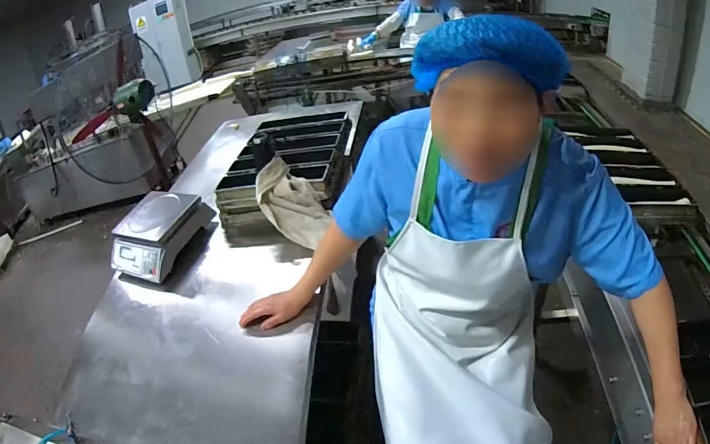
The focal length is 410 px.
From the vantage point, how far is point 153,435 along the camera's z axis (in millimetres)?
760

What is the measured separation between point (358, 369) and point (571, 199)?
0.83 meters

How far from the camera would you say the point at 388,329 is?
35.73 inches

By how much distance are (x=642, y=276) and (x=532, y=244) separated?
0.21 m

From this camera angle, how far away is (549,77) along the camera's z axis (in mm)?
502

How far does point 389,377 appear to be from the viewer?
872mm

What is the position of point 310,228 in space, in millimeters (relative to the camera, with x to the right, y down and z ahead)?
(-128, 17, 1168)

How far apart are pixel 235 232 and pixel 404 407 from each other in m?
0.80

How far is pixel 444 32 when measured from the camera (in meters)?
0.47

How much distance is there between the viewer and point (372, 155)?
0.75 m

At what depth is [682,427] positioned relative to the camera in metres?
0.45

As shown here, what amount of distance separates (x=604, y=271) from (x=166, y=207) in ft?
4.07

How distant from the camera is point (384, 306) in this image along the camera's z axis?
0.94 meters

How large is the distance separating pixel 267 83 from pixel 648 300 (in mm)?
3104

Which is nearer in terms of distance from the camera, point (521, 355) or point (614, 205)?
point (614, 205)

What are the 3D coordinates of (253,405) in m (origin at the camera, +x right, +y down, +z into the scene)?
(-0.230, 0.378, 0.789)

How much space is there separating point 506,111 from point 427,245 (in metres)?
0.30

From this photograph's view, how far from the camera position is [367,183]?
0.78 metres

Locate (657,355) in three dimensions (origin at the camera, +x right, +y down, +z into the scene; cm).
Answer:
(52.3, 22.3, 53.9)
